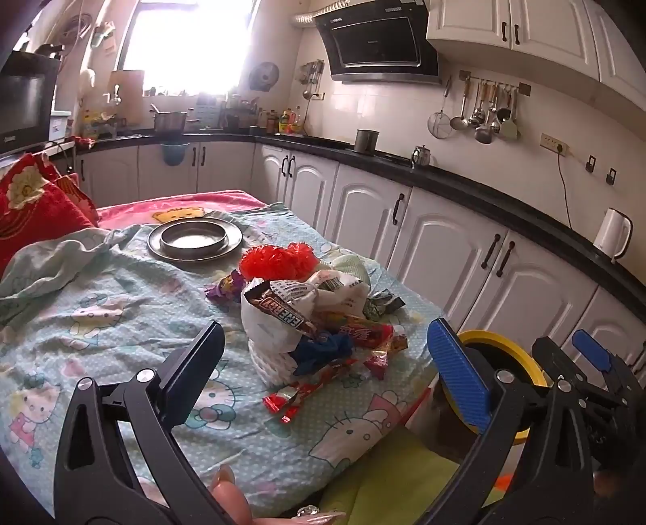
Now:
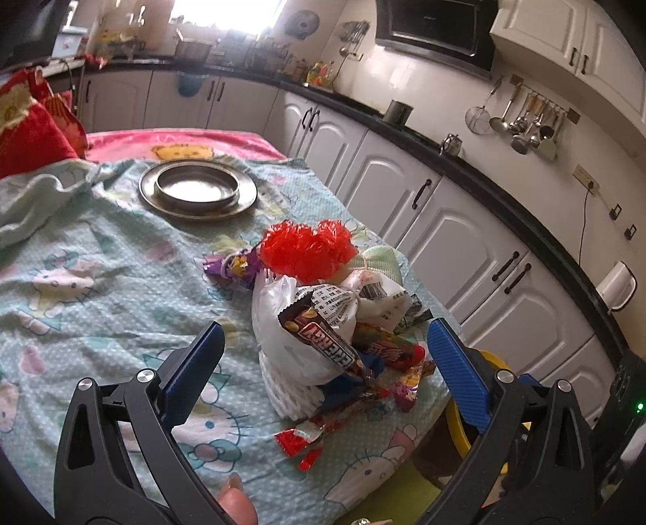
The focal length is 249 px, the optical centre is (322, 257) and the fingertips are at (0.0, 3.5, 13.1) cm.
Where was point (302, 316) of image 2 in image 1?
[262, 295]
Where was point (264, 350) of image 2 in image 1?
[251, 337]
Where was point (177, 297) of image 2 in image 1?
[187, 314]
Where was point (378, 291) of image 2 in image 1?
[335, 283]
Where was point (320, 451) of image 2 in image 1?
[301, 411]
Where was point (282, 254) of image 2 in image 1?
[253, 266]
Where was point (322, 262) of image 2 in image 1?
[284, 267]
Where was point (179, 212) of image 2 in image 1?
[182, 257]
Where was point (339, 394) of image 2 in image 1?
[308, 360]
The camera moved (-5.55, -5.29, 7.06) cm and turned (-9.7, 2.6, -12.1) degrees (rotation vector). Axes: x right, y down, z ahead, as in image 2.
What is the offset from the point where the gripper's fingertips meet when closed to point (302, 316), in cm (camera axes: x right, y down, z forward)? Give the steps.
In image 1: (262, 295)
Lens distortion: small
Without the rotation = (262, 295) rotated by (9.7, -2.6, 12.1) degrees = (248, 238)
Shift in y = 238 − 316 = -78 px
Pixels from centre = 238 − 257 = -19 px
Depth = (focal length × move down − pixels from centre × move ahead) ÷ shift = (249 × (-5.29) − (-19) × 7.06) ÷ (-78) = (-1317.21 − (-134.14)) ÷ (-78) = -1183.07 ÷ (-78) = 15.2 cm
Right of the camera = (x − centre x) × depth ÷ focal length = (302 − 322) × 15.2 ÷ 249 = -1.2 cm
Down from the camera = (y − centre y) × depth ÷ focal length = (316 − 257) × 15.2 ÷ 249 = 3.6 cm
Offset = (right, down, depth) − fingertips = (-1.2, 3.6, 15.2) − (0.0, 3.5, 13.1) = (-1.2, 0.1, 2.1) cm
Is that point where the fingertips would close? no
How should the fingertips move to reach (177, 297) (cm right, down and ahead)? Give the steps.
In image 1: (187, 314)
Lens distortion: noticeable, but triangulation still works here
Without the rotation = (187, 314) rotated by (9.7, -2.6, 12.1) degrees = (169, 241)
Shift in y = 241 − 297 = -56 px
Pixels from centre = 241 − 257 = -16 px
Depth = (focal length × move down − pixels from centre × move ahead) ÷ shift = (249 × (-5.29) − (-16) × 7.06) ÷ (-56) = (-1317.21 − (-112.96)) ÷ (-56) = -1204.25 ÷ (-56) = 21.5 cm
Right of the camera ≈ -14.4 cm
Down from the camera ≈ 4.0 cm
Offset = (right, down, depth) − fingertips = (-14.4, 4.0, 21.5) − (0.0, 3.5, 13.1) = (-14.4, 0.5, 8.4) cm
Is that point where the fingertips would close? no
